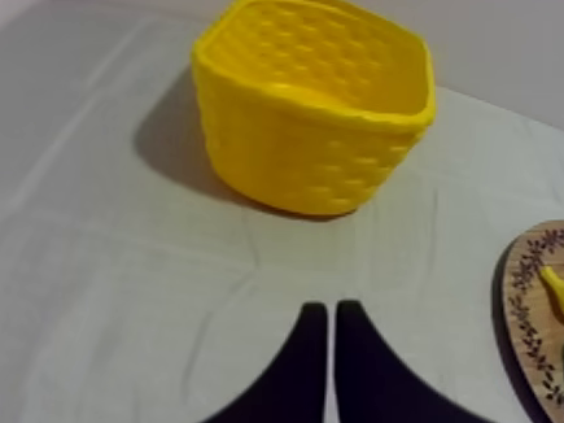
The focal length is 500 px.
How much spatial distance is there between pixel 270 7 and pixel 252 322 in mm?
320

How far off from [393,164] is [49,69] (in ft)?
1.318

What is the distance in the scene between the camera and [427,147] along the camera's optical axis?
0.561 meters

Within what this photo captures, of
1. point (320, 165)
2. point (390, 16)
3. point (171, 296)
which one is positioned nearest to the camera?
point (171, 296)

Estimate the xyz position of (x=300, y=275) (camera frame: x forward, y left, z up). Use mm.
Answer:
(370, -13, -47)

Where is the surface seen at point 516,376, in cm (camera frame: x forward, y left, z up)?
(33.1, -17.4, -12.4)

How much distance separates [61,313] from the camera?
300 mm

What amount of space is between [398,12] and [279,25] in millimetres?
213

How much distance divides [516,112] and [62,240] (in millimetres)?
640

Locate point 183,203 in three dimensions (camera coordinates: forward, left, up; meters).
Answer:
(0.401, 0.080, 0.007)

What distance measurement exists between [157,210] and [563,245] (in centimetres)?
39.1

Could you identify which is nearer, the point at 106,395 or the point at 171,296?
the point at 106,395

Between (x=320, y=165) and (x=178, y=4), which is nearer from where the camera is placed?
(x=320, y=165)

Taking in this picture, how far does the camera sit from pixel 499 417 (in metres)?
0.301

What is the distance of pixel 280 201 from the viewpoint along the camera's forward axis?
0.400 metres

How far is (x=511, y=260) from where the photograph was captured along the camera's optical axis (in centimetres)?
41.5

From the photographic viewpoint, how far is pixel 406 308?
367 millimetres

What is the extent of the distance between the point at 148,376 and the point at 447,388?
19.8 cm

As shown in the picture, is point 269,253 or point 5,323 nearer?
point 5,323

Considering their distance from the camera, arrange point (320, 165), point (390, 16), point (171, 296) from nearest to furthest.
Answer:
point (171, 296), point (320, 165), point (390, 16)

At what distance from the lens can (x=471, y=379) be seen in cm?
32.4

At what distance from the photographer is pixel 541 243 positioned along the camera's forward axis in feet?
1.460

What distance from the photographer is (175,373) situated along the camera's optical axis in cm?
28.8
